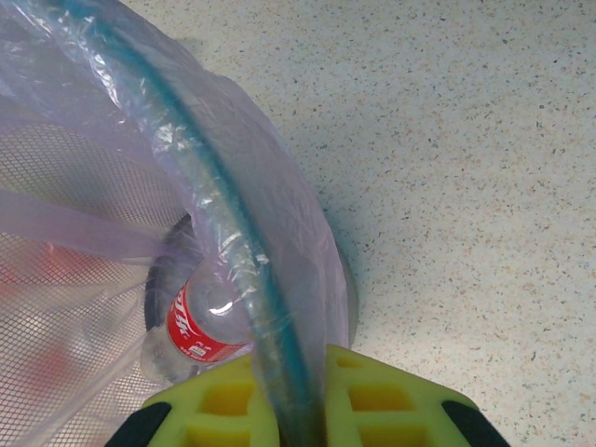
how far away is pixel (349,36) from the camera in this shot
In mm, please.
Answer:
Pixel (349,36) sits about 351 millimetres away.
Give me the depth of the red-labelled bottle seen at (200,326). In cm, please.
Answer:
Approximately 22.2 centimetres.
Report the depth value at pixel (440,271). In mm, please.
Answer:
317 millimetres or so.
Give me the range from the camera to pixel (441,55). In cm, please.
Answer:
32.7 centimetres or so.
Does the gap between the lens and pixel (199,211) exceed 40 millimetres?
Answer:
yes
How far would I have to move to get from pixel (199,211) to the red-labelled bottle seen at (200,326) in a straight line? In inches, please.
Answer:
About 6.8 inches, straight-line.
